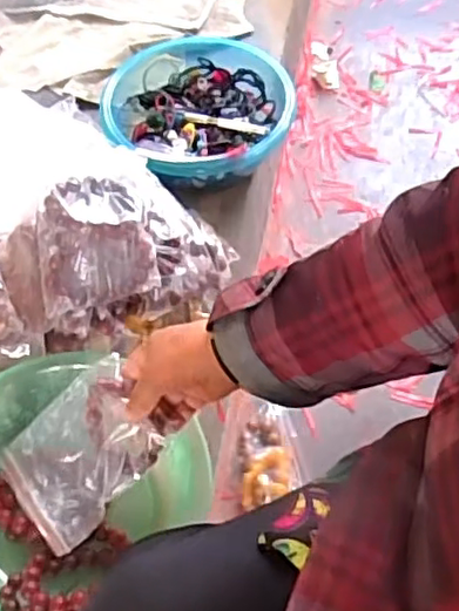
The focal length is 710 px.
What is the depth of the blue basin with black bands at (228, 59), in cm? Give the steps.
Edge pixels: (98, 110), (296, 110)
Physical span ≈ 24.2 cm
Apparent span = 296 − 98 = 198 px
Distance from the camera = focal length × physical span / apparent span = 710 × 24.2 / 198 = 86.8 cm
